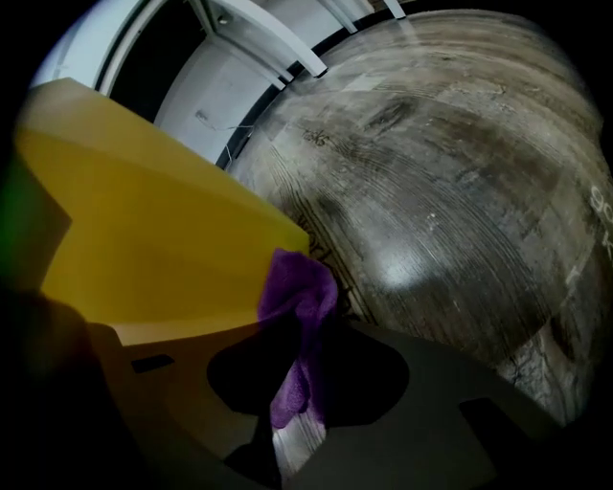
How far back from the spot at <262, 182> is the spot at <272, 141> along the optical axis? Measure in inches. 2.7 inches
What margin of depth does the spot at <249, 144> have over the spot at <392, 273>? Measure in inches. 21.9 inches
Depth reading at the spot at <382, 326>? Measure in inches. 3.6 inches
Please tell me the depth of the spot at <350, 164> as seen from the camera. Measure in inches. 6.0 inches
